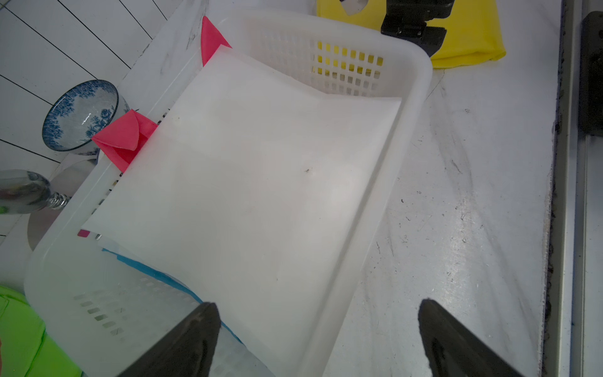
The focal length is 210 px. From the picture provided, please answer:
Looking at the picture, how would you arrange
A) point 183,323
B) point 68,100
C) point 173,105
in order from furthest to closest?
point 68,100, point 173,105, point 183,323

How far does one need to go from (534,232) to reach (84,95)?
633mm

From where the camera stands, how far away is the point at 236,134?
21.0cm

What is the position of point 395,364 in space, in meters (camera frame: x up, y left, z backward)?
(-0.165, -0.086, -0.211)

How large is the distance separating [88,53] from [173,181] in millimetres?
367

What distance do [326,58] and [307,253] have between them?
0.206 metres

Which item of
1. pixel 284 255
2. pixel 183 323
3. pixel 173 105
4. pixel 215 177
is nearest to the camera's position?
pixel 183 323

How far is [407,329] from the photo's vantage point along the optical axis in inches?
8.62

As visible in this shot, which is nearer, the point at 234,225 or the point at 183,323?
the point at 183,323

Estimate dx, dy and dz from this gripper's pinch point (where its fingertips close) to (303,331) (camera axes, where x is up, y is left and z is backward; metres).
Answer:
(-0.043, 0.004, -0.052)

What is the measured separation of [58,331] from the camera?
16.0cm

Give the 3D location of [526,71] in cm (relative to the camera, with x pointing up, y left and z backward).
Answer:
(15.5, -30.6, -29.6)

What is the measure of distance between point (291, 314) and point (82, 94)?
43.9 centimetres

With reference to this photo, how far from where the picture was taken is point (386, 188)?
16.5 cm

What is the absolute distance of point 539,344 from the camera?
20.3cm

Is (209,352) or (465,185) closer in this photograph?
(209,352)

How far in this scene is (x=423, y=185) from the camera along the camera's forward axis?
0.263m

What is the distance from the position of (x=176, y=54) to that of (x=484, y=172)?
52.6 centimetres

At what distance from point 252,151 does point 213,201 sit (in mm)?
56

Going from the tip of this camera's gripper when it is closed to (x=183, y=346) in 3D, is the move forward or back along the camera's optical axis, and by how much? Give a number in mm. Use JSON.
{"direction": "back", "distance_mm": 23}

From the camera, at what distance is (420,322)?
9.3 cm

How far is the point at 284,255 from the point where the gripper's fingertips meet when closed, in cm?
7.2

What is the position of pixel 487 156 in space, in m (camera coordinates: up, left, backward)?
(0.038, -0.224, -0.265)

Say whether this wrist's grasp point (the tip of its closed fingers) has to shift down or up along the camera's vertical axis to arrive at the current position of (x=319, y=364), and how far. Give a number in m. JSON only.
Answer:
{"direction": "down", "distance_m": 0.058}

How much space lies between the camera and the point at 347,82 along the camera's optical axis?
0.252 m

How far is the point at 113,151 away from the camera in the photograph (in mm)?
199

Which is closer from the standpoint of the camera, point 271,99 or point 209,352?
point 209,352
